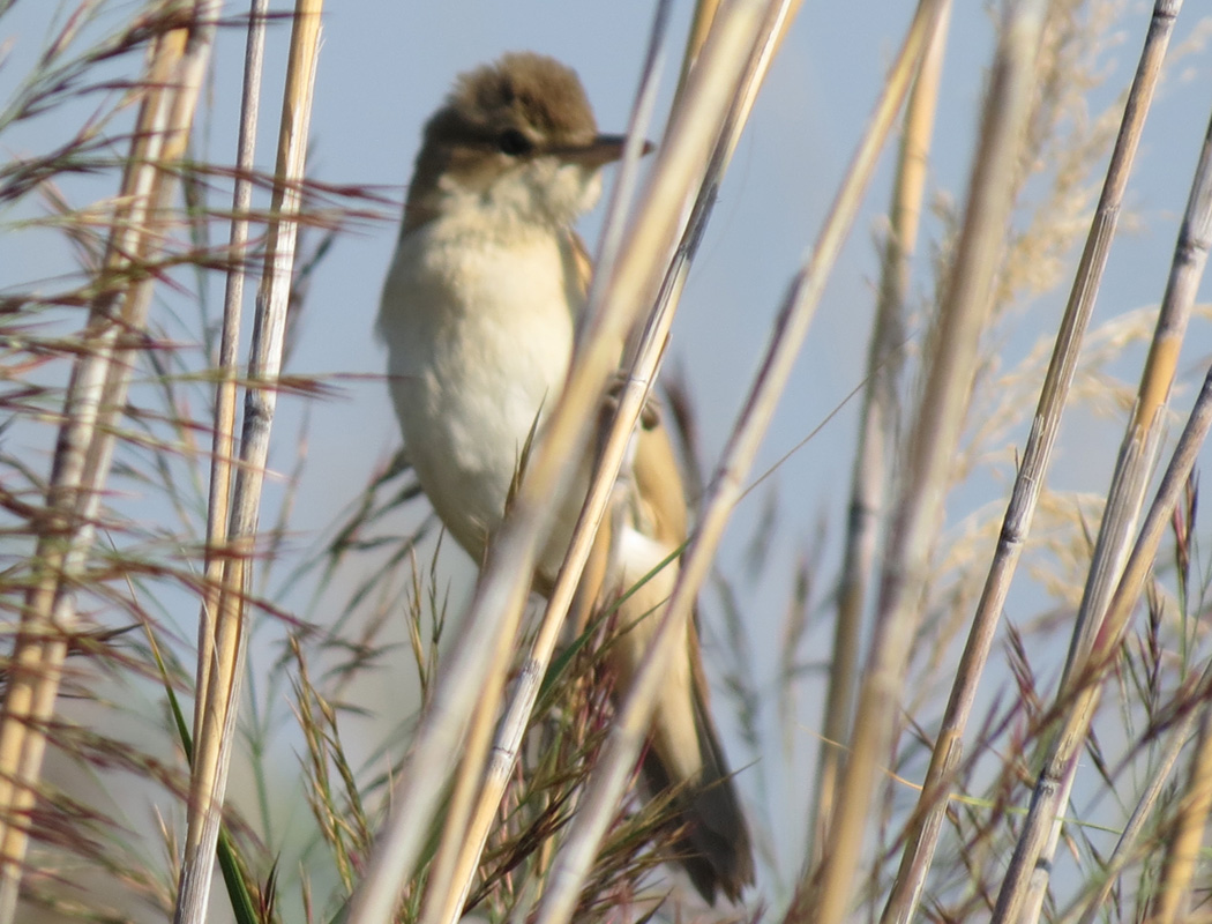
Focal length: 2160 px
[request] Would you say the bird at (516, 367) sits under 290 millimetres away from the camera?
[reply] No
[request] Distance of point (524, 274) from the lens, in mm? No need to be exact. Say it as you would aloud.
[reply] Four hundred forty-one millimetres
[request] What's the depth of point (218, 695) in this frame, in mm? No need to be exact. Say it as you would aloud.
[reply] Two hundred seventy-one millimetres
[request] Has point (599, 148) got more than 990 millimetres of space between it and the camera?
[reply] No
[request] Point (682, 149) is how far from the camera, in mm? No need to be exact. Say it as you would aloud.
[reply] Two hundred thirty-six millimetres
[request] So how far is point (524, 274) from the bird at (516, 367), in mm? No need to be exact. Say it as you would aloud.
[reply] Nineteen millimetres
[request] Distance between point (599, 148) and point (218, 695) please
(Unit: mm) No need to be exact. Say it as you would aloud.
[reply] Two hundred six millimetres
